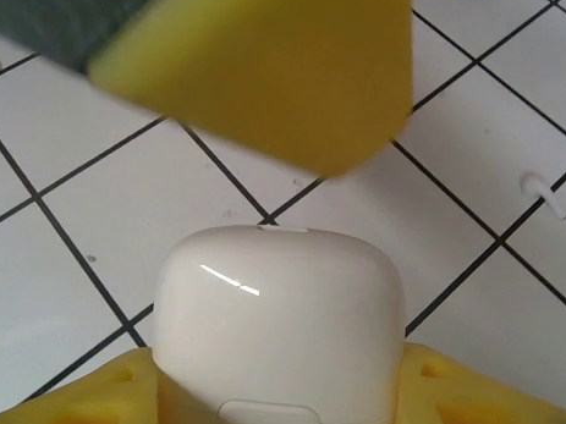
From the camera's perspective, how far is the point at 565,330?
27.7cm

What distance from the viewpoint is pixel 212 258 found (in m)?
0.08

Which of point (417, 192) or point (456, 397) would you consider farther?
point (417, 192)

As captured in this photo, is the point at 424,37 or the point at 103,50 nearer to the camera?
the point at 103,50

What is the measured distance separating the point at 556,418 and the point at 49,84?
0.34m

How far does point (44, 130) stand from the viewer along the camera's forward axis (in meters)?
0.30

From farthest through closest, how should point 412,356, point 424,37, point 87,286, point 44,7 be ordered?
point 424,37
point 87,286
point 412,356
point 44,7

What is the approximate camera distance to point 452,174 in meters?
0.31

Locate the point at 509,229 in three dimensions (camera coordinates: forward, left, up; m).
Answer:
(0.301, -0.139, -0.010)

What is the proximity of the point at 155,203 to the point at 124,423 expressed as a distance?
23.1 centimetres

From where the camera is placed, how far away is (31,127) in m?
0.30

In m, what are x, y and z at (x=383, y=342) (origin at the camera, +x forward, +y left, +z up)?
(0.078, -0.016, -0.021)

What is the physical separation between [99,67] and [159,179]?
238 mm

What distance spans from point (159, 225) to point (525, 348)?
0.22m

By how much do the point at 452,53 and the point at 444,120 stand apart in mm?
63

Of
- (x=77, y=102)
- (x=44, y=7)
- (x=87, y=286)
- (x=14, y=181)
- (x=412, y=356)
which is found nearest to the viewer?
(x=44, y=7)

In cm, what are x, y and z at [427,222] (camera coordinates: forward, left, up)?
(29.8, -8.8, -0.7)

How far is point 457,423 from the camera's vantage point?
0.236 ft

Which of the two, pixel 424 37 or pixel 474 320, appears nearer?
pixel 474 320

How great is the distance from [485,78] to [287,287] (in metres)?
0.33

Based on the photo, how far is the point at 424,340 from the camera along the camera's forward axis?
0.27 m

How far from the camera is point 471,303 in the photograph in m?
0.28

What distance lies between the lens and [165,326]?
80mm
